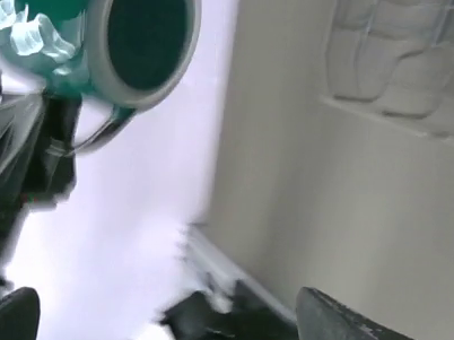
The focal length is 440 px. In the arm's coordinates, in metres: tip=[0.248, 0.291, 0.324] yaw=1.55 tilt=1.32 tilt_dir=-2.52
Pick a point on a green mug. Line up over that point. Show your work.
Green mug: pixel (88, 27)
Spot straight below the gripper: right of the picture
Offset right in the picture ≈ -0.071 m
Offset up in the picture ≈ 0.120 m
Picture right, in the arm's axes = (cos(yaw), sin(yaw)) = (cos(1.55), sin(1.55)) = (0.021, 1.000)
Picture up, in the arm's axes = (-sin(yaw), cos(yaw)) = (-1.000, 0.021)
Move = offset right × picture right + offset up × picture up = -0.071 × (0.021, 1.000) + 0.120 × (-1.000, 0.021) = (-0.121, -0.068) m
Goal = tip + move = (0.248, 0.291) + (-0.121, -0.068) = (0.127, 0.223) m
Length of the move = √((-0.121)² + (-0.068)²) = 0.139 m
Lined up before the move (within 0.02 m)? 0.139 ≥ 0.02, so no
